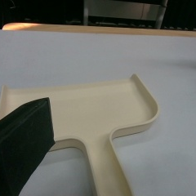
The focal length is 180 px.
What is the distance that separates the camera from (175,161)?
176mm

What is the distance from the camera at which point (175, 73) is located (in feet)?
1.001

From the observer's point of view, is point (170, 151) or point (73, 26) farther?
point (73, 26)

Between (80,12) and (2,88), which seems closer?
(2,88)

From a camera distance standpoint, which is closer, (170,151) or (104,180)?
(104,180)

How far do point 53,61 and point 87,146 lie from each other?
0.605 feet

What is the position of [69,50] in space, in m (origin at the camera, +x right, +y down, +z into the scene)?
(-0.052, -0.088, 0.339)

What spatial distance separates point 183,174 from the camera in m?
0.165

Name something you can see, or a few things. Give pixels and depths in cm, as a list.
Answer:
- dustpan (84,110): 22.3 cm

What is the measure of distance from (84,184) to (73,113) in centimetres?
8.3

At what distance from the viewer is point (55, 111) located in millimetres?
219

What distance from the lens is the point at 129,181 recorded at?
0.144 meters

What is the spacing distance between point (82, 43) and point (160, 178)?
0.943 feet

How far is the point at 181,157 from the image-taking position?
17.9 centimetres

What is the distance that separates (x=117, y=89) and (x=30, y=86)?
4.66 inches

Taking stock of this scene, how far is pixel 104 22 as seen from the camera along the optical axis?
5.865ft

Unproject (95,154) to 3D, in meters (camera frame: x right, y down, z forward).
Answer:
(-0.002, 0.057, 0.178)

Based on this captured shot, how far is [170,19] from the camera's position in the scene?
2.219m
